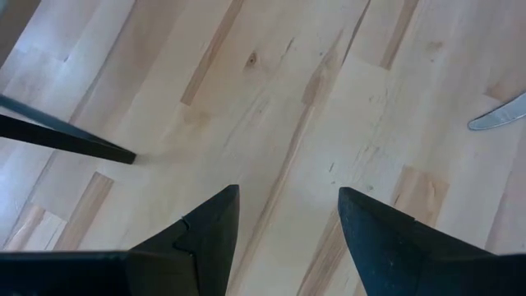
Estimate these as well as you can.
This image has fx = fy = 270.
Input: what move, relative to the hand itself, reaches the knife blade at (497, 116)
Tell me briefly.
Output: Roughly 20.3 cm right, 0.2 cm up and 14.2 cm forward.
